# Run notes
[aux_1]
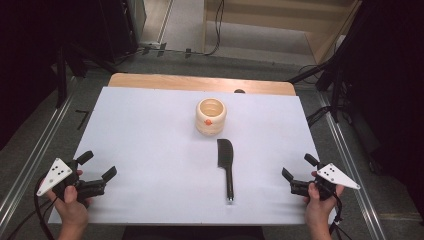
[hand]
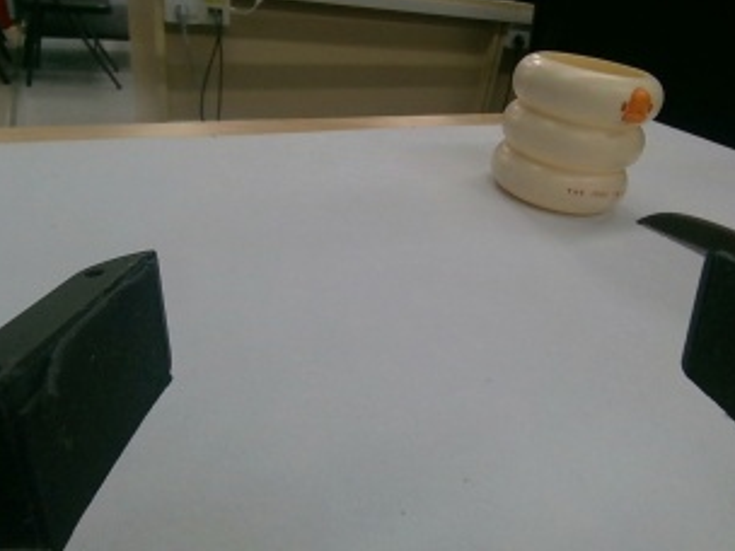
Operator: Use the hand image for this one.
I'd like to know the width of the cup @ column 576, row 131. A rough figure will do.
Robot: 4 in
